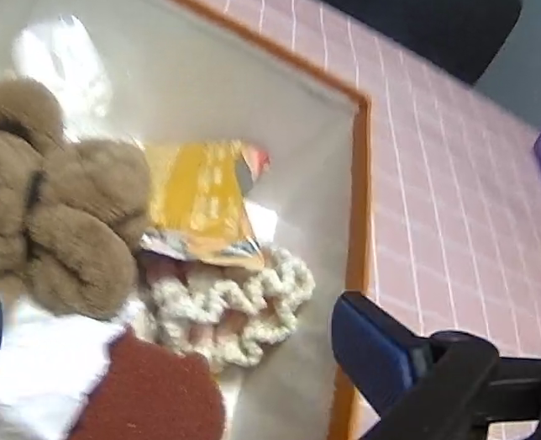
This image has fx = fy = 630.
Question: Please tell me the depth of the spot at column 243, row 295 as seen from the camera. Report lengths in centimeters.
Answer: 29.7 centimeters

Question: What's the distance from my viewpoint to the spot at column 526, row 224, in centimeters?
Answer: 64.9 centimeters

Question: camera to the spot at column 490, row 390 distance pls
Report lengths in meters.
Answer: 0.093 meters

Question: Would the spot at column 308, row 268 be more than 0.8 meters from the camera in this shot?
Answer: No

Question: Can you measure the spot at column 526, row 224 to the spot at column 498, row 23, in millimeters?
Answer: 319 millimeters

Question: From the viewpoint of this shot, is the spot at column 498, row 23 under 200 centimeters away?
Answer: Yes

